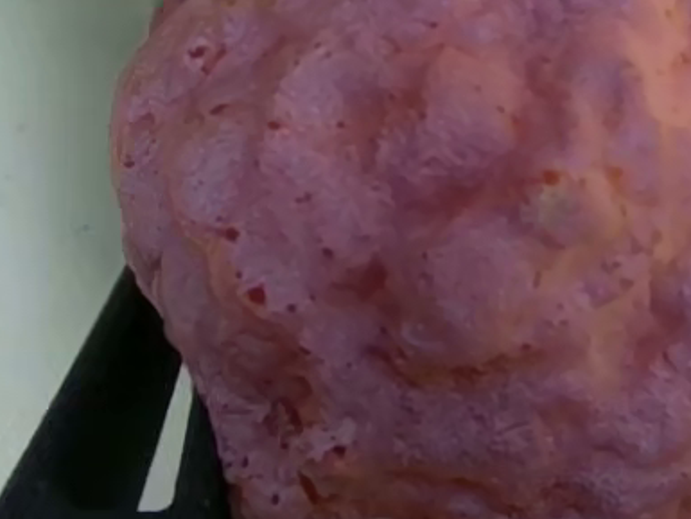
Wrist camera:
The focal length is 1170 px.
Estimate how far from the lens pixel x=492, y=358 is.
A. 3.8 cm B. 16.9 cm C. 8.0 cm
C
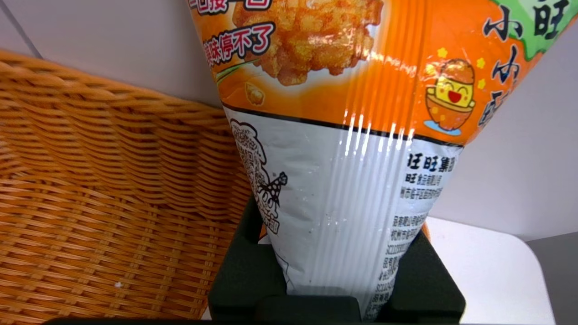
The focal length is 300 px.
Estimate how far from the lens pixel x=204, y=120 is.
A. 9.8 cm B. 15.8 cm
B
